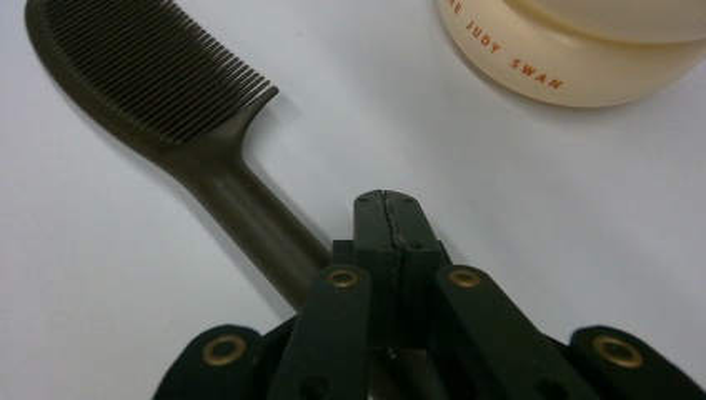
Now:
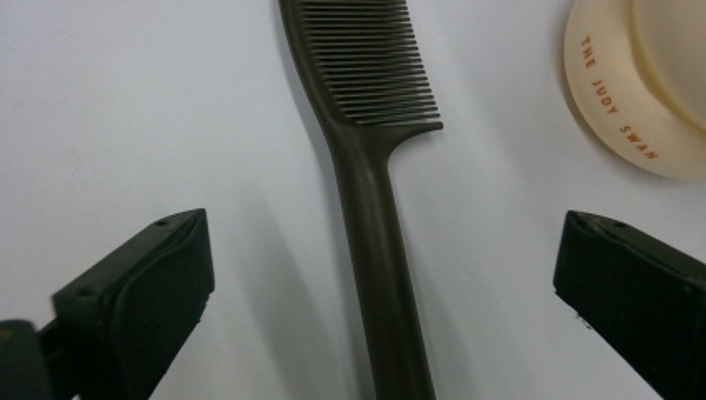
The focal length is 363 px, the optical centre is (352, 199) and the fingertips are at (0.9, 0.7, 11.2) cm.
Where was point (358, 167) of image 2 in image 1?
[213, 175]
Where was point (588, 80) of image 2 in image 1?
[462, 25]
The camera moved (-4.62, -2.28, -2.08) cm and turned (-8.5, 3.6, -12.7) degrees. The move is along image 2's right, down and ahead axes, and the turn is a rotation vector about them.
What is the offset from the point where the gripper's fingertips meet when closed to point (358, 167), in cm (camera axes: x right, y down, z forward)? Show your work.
In image 1: (213, 175)
Lens distortion: small
With the camera's turn undone = (213, 175) rotated by (8.5, -3.6, 12.7) degrees = (197, 84)
Parallax in x = 197 − 358 = -161 px
Pixels from centre = 197 − 352 = -155 px
Depth = (focal length × move right − pixels from centre × move ahead) / parallax = (363 × (-4.62) − (-155) × (-2.08)) / (-161) = (-1677.06 − 322.4) / (-161) = -1999.46 / (-161) = 12.4 cm
Right of the camera = (x − centre x) × depth / focal length = (358 − 352) × 12.4 / 363 = 0.2 cm
Down from the camera = (y − centre y) × depth / focal length = (167 − 199) × 12.4 / 363 = -1.1 cm
From the fingertips = (right, down, depth) − fingertips = (0.2, -1.1, 12.4) − (0.9, 0.7, 11.2) = (-0.7, -1.8, 1.2) cm
If I closed now, would that point be between the fingertips? no
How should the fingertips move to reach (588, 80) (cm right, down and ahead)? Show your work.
In image 1: (462, 25)
Lens distortion: small
With the camera's turn undone = (462, 25) rotated by (8.5, -3.6, 12.7) degrees = (489, -13)
Parallax in x = 489 − 588 = -99 px
Pixels from centre = 489 − 352 = 137 px
Depth = (focal length × move right − pixels from centre × move ahead) / parallax = (363 × (-4.62) − 137 × (-2.08)) / (-99) = (-1677.06 − (-284.96)) / (-99) = -1392.1 / (-99) = 14.1 cm
Right of the camera ≈ 9.3 cm
Down from the camera ≈ -4.7 cm
From the fingertips = (right, down, depth) − fingertips = (9.3, -4.7, 14.1) − (0.9, 0.7, 11.2) = (8.4, -5.4, 2.9) cm
If I closed now, would that point be between the fingertips? no
